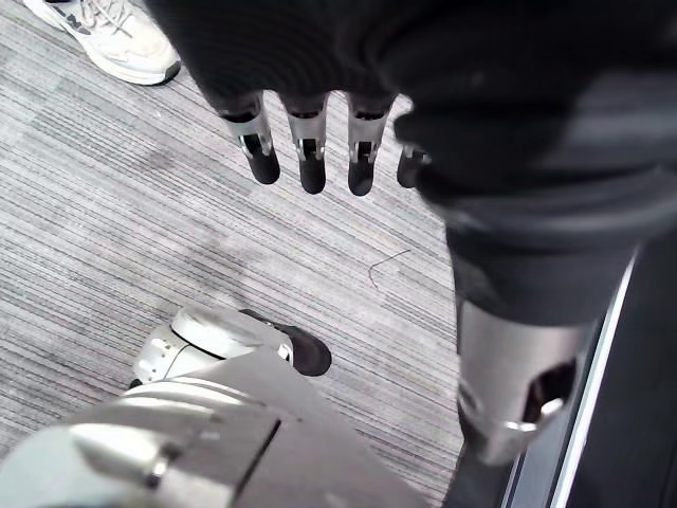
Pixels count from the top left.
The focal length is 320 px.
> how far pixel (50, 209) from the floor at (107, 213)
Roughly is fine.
Approx. 8 cm.
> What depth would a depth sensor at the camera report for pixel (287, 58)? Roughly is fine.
Approx. 7 cm.
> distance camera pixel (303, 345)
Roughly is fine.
Approx. 55 cm.
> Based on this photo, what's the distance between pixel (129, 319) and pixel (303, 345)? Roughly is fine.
Approx. 27 cm.
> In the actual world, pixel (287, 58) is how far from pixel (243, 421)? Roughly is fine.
Approx. 14 cm.
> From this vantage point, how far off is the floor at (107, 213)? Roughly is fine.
Approx. 51 cm.
